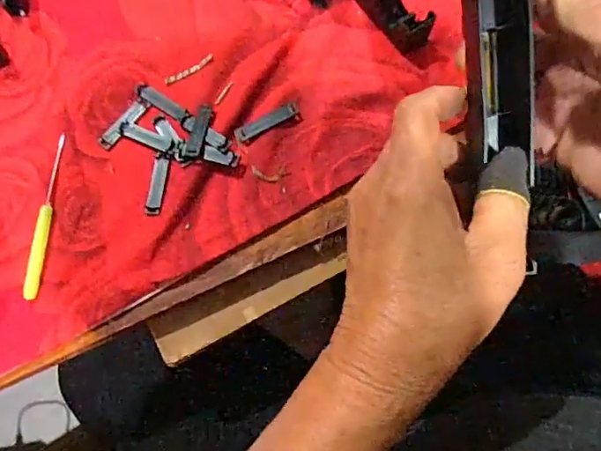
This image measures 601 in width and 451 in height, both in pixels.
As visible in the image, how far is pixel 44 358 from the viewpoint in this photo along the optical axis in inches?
12.56

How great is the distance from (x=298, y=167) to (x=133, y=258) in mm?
128

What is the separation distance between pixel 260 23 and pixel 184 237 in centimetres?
17.4

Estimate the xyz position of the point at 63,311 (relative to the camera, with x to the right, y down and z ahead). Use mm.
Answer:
(-154, 56, 327)

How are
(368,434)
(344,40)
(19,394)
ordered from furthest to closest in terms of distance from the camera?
(19,394)
(344,40)
(368,434)

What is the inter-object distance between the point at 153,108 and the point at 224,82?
55 millimetres

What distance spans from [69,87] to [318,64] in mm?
186

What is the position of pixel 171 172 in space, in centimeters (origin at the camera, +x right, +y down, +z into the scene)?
(-9.1, -3.7, 35.3)

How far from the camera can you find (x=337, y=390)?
206 mm

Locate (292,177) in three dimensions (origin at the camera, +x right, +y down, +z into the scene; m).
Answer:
(-0.006, -0.034, 0.353)

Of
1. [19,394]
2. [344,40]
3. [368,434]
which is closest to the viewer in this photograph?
[368,434]

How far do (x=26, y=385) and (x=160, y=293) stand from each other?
0.597 m

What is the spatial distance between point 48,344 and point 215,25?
0.257 metres

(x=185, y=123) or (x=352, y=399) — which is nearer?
(x=352, y=399)

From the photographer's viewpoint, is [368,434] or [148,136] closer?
[368,434]

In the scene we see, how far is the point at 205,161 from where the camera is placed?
35.0 cm

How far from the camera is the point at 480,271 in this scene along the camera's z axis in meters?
0.204

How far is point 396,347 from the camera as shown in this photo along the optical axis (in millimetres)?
201

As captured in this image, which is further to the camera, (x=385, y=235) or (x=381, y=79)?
(x=381, y=79)

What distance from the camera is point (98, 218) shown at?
0.345m

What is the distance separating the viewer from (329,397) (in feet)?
0.677

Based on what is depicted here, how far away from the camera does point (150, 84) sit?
1.226 ft

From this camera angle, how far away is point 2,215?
0.342 meters
